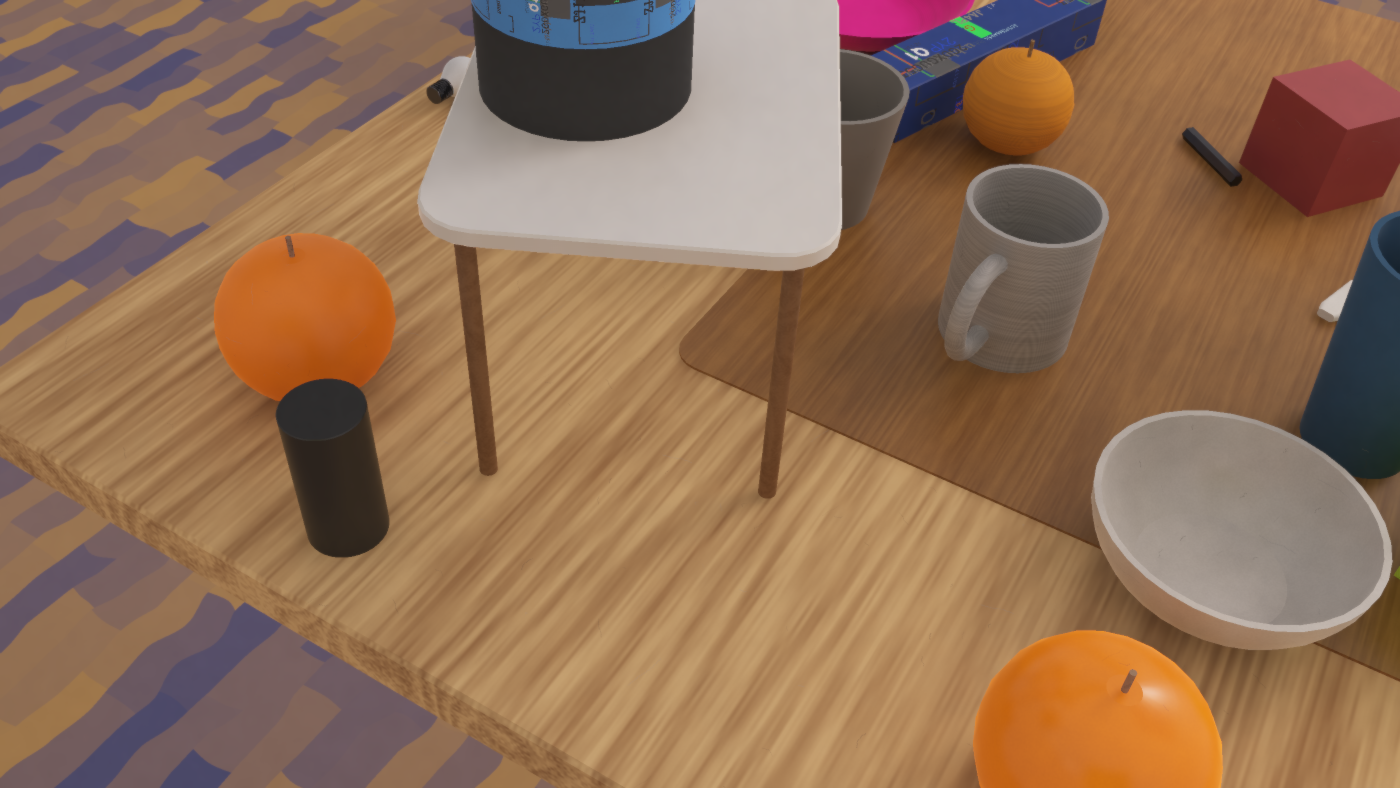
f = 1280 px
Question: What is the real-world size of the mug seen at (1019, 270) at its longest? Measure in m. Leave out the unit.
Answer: 0.103

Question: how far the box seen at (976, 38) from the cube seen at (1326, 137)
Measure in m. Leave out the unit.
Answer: 0.213

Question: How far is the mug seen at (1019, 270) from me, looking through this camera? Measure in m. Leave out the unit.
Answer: 0.594

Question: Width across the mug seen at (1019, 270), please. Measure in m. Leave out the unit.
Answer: 0.064

